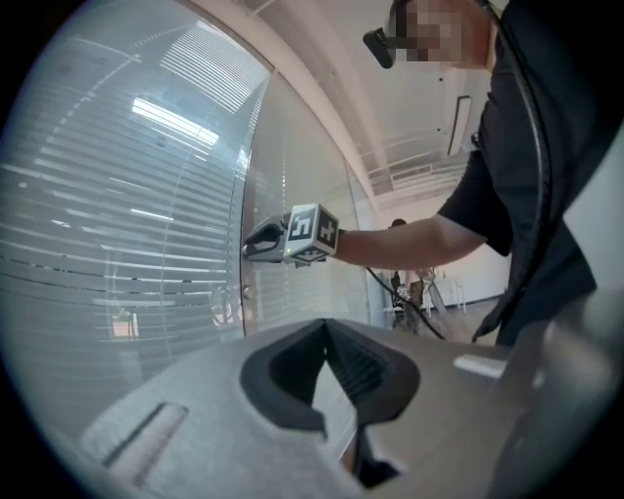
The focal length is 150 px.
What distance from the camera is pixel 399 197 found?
2.882 m

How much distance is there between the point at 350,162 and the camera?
162.5cm

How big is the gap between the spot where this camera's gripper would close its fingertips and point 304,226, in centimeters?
13.6

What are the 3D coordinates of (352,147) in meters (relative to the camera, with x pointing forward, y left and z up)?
(2.095, -0.590, 1.615)

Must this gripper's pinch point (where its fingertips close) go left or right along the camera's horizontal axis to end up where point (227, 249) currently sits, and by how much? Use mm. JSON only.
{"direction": "left", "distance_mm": 201}

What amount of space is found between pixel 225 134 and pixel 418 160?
3709 mm

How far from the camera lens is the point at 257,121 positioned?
42.0cm

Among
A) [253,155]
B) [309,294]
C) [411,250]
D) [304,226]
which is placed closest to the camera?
[304,226]

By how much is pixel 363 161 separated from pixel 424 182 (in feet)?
4.390

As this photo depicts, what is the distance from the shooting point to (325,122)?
3.572ft

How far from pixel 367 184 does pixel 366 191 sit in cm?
41.6

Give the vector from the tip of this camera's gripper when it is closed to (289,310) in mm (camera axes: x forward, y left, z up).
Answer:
(298, 87, -134)

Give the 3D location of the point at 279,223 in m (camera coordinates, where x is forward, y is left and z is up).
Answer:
(0.289, 0.074, 0.047)

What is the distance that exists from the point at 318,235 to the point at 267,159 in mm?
404

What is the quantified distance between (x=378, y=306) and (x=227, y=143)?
1.695 meters

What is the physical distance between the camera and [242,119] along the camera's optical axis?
362mm

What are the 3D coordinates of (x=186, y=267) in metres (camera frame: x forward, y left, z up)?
(0.218, 0.237, -0.038)

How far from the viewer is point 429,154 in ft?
7.712

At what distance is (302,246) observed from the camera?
0.673 feet

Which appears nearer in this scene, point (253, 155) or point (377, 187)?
point (253, 155)

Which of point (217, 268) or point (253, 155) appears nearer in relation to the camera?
point (217, 268)

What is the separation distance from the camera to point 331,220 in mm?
229

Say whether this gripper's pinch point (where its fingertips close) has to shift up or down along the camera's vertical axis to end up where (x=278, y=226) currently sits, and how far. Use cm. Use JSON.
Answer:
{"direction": "up", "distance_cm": 9.4}

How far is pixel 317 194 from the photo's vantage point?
70.5 cm

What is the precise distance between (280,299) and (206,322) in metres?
0.199

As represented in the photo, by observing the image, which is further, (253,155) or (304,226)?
(253,155)

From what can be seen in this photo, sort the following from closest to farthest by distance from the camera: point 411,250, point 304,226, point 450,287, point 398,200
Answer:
point 304,226 < point 411,250 < point 450,287 < point 398,200
